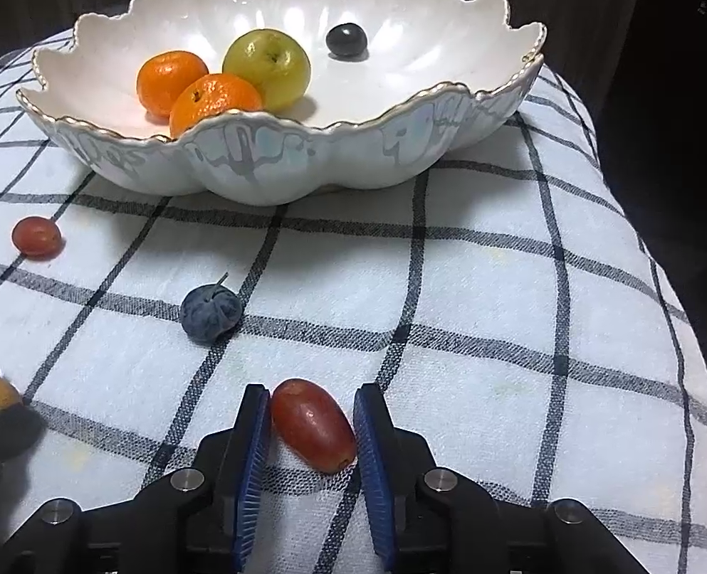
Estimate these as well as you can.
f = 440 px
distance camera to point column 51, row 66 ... 18 centimetres
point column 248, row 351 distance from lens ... 15 centimetres
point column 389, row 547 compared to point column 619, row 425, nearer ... Point column 389, row 547
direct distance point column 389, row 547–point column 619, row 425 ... 10 centimetres
